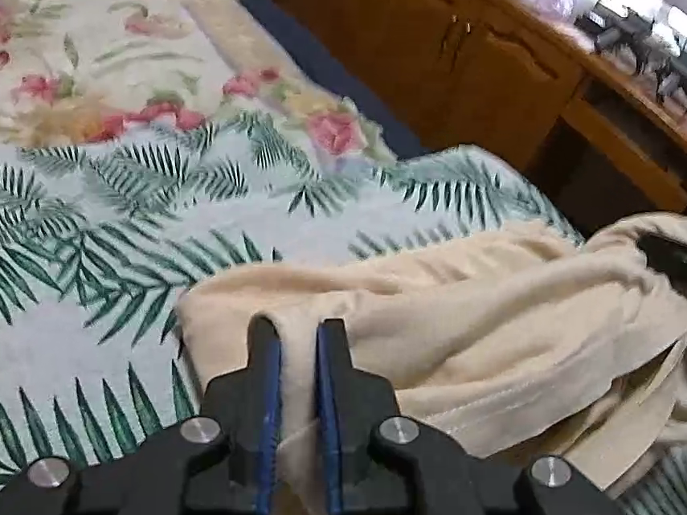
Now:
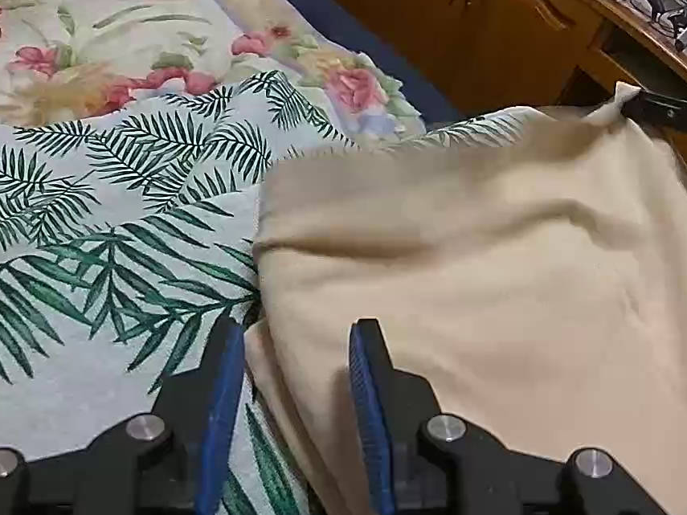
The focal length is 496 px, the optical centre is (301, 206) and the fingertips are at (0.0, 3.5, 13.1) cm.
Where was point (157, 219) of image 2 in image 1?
[125, 221]
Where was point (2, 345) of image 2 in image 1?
out of view
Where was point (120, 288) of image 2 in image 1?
[87, 266]
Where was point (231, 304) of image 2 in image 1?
[171, 287]
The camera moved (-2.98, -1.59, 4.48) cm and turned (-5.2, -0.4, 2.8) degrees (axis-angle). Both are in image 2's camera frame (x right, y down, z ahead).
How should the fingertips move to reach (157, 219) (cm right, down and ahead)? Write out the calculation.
In image 1: (125, 221)
Lens distortion: small
Without the rotation = (125, 221) rotated by (5.2, 0.4, -2.8) degrees = (129, 184)
Shift in y = 184 - 219 = -35 px
Pixels from centre = 184 - 206 = -22 px
Depth = (focal length * move down - pixels from centre * move ahead) / shift = (496 * (-1.59) - (-22) * 4.48) / (-35) = (-788.64 - (-98.56)) / (-35) = -690.08 / (-35) = 19.7 cm
Right of the camera ~ -5.9 cm
Down from the camera ~ 0.5 cm
Offset = (right, down, depth) - fingertips = (-5.9, 0.5, 19.7) - (0.0, 3.5, 13.1) = (-5.9, -3.0, 6.6) cm
Between the fingers? no
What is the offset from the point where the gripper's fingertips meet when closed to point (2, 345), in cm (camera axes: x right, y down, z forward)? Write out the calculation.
In image 1: out of view, so can't triangulate
Depth by eye ~ 13.8 cm
Right of the camera ~ -9.9 cm
Down from the camera ~ 4.6 cm
Offset = (right, down, depth) - fingertips = (-9.9, 4.6, 13.8) - (0.0, 3.5, 13.1) = (-9.9, 1.1, 0.7) cm
Between the fingers? no
